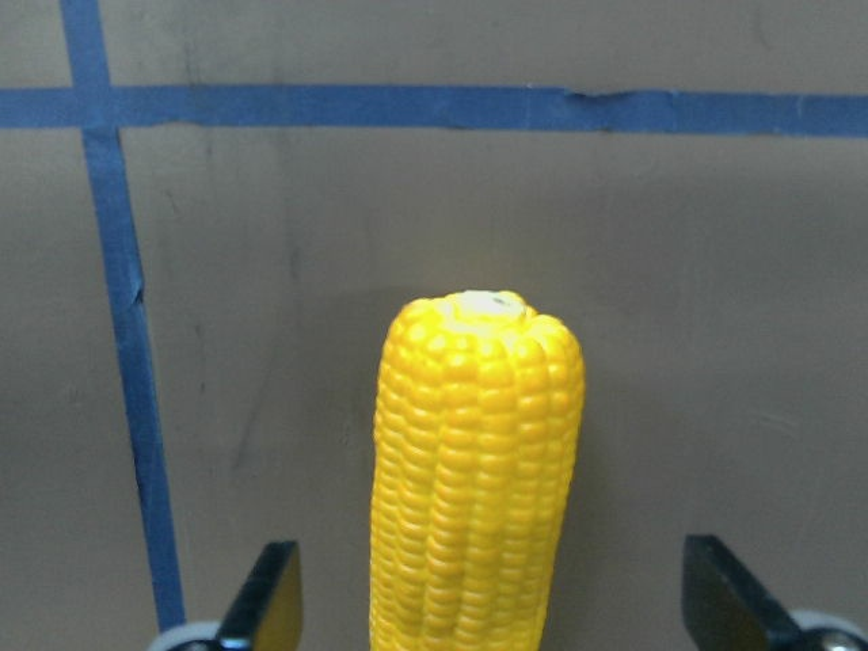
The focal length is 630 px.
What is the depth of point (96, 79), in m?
0.160
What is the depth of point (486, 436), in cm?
13.0
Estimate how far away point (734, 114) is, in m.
0.154
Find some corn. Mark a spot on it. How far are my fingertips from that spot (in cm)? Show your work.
Where the fingertips would meet: at (486, 553), depth ≈ 16.0 cm
Corn: at (480, 383), depth ≈ 12.9 cm
Forward = object depth - fingertip depth = 12.9 - 16.0 = -3.1 cm
Right of the fingertips ≈ -0.3 cm
Down from the fingertips ≈ -4.6 cm
Straight-line distance = sqrt(forward^2 + right^2 + down^2) = sqrt((-3.1)^2 + (-0.3)^2 + (-4.6)^2) = 5.6 cm
